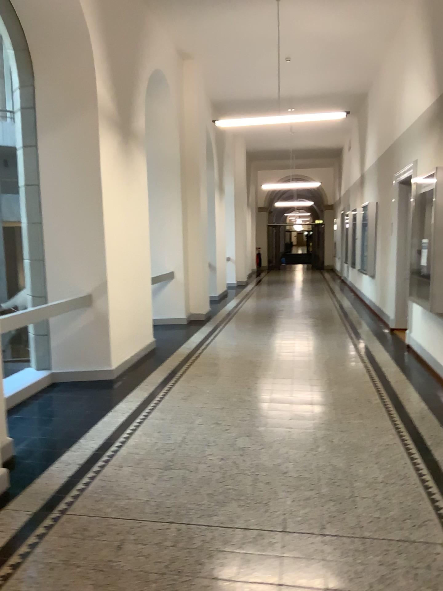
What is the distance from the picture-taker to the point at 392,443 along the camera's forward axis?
3.61 metres

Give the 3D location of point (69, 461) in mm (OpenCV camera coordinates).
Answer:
(-1059, 1161, 3408)

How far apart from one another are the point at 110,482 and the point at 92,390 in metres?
1.94

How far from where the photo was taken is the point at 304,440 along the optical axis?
12.1 feet

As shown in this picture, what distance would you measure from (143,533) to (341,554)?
100 centimetres

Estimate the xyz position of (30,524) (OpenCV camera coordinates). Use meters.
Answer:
(-1.04, 1.24, 2.66)

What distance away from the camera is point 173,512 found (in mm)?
2742

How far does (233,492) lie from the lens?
2.95 meters

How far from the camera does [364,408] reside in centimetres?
432

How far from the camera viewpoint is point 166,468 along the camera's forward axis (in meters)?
3.27

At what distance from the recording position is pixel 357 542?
8.05ft

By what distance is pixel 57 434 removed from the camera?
3873 mm

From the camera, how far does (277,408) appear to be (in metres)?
4.37

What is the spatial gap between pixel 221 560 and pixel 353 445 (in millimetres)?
1575

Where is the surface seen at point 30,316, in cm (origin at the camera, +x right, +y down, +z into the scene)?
(-164, 19, 421)
